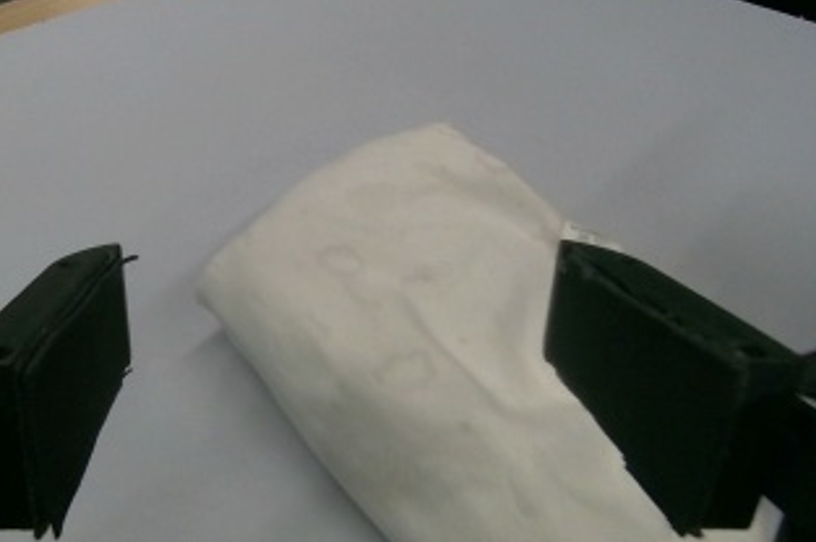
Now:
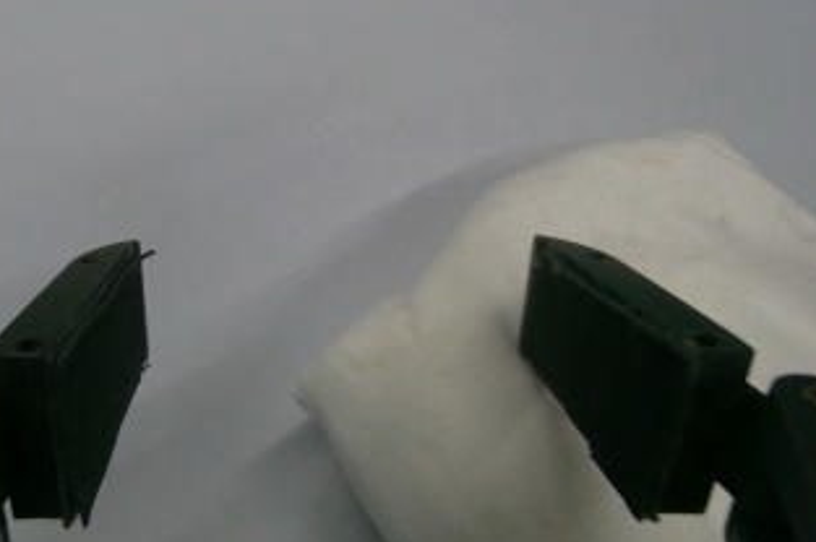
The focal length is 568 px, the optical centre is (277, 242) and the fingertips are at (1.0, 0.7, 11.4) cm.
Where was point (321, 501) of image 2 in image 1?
[224, 387]
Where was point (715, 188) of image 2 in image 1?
[444, 149]
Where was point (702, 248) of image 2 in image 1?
[431, 185]
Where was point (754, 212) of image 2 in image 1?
[461, 160]
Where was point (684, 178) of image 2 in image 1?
[420, 149]
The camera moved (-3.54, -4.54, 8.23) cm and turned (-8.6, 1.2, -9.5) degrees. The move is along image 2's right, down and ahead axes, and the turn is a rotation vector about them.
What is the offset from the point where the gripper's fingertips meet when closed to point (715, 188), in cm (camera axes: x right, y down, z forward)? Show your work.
Match in image 1: (444, 149)
Lens distortion: small
Without the rotation = (444, 149) rotated by (8.6, -1.2, 9.5) degrees = (457, 89)
Shift in x = 457 − 715 = -258 px
Pixels from centre = 457 − 277 = 180 px
Depth = (focal length × move right − pixels from centre × move ahead) ÷ shift = (568 × (-3.54) − 180 × 8.23) ÷ (-258) = (-2010.72 − 1481.4) ÷ (-258) = -3492.12 ÷ (-258) = 13.5 cm
Right of the camera ≈ 10.6 cm
Down from the camera ≈ -1.3 cm
From the fingertips = (right, down, depth) − fingertips = (10.6, -1.3, 13.5) − (1.0, 0.7, 11.4) = (9.6, -2.0, 2.1) cm
Between the fingers? no
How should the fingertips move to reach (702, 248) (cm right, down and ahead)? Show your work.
Match in image 1: (431, 185)
Lens distortion: small
Without the rotation = (431, 185) rotated by (8.6, -1.2, 9.5) degrees = (436, 124)
Shift in x = 436 − 702 = -266 px
Pixels from centre = 436 − 277 = 159 px
Depth = (focal length × move right − pixels from centre × move ahead) ÷ shift = (568 × (-3.54) − 159 × 8.23) ÷ (-266) = (-2010.72 − 1308.57) ÷ (-266) = -3319.29 ÷ (-266) = 12.5 cm
Right of the camera ≈ 9.5 cm
Down from the camera ≈ 0.1 cm
From the fingertips = (right, down, depth) − fingertips = (9.5, 0.1, 12.5) − (1.0, 0.7, 11.4) = (8.5, -0.6, 1.1) cm
Between the fingers? no
